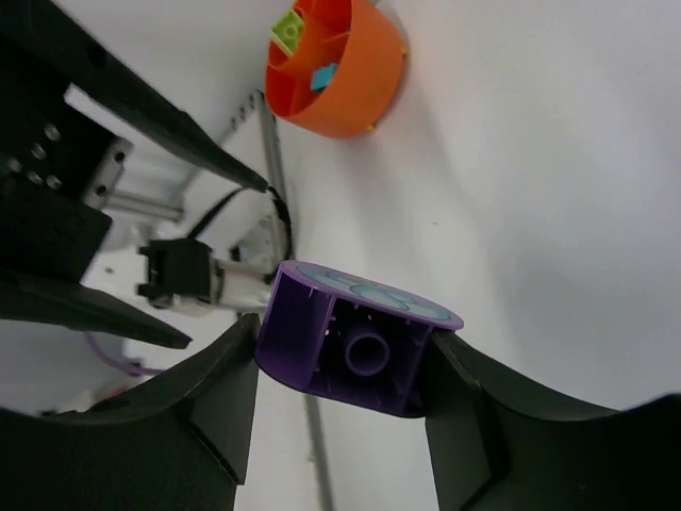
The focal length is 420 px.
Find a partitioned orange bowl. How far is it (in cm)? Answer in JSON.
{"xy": [358, 39], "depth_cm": 38.5}
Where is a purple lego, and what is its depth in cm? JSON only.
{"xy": [344, 338], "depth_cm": 12.3}
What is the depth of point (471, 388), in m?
0.083
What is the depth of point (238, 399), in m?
0.106
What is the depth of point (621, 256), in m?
0.284
